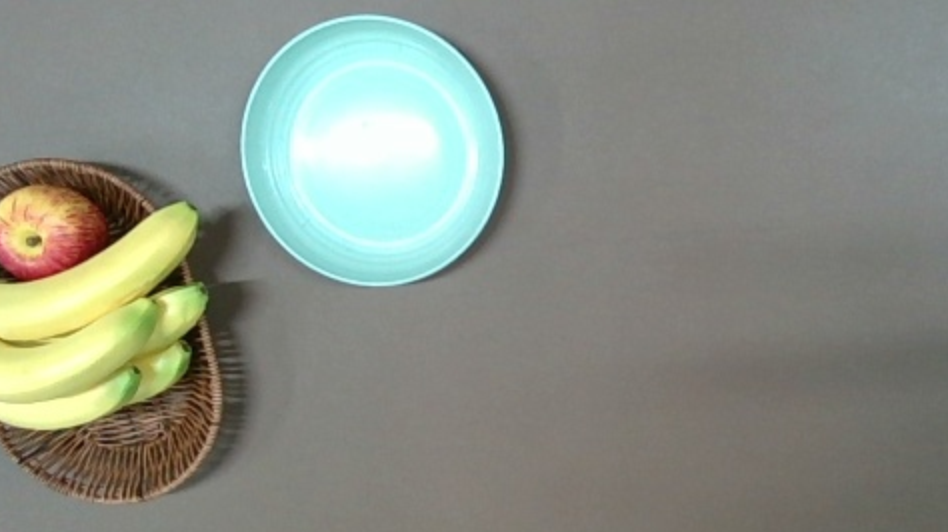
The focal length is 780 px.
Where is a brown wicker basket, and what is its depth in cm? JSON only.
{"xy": [151, 447], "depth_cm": 64.7}
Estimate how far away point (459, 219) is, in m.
0.595
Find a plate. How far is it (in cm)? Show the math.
Location: (375, 147)
Edges: (373, 15), (373, 285)
Apparent span = 285 - 15 = 270 px
Real span ≈ 19.8 cm
Distance from the camera = focal length * real span / apparent span = 780 * 19.8 / 270 = 57.2 cm
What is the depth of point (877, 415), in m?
0.628
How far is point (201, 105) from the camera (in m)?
0.598
